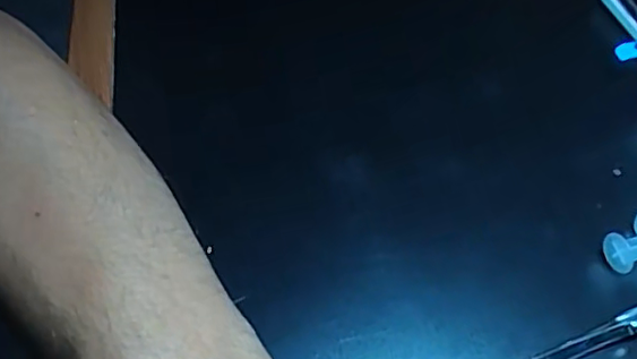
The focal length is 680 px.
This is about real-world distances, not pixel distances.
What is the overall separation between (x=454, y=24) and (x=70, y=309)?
0.456 meters

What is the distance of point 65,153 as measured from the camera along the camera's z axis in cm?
23.0

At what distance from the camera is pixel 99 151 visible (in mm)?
234

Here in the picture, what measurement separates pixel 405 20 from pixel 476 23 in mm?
70

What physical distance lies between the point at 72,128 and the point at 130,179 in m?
0.028

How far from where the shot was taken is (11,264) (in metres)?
0.220

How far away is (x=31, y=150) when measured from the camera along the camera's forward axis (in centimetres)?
23.0

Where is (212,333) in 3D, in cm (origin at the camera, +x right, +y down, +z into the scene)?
(-3.1, 4.4, 20.1)

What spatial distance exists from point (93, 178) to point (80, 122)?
0.025m

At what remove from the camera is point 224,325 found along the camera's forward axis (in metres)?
0.206

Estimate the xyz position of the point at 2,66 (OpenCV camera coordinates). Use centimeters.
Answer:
(-12.2, -4.4, 25.3)

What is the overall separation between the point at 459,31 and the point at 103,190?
435 mm

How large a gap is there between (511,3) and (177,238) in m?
0.438

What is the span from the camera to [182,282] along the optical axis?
8.30 inches

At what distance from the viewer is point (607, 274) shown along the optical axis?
0.960ft

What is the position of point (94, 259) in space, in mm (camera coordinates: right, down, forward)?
(-69, 24, 208)

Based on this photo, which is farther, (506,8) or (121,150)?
(506,8)

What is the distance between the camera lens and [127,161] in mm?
240

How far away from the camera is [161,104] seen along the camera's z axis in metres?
0.637
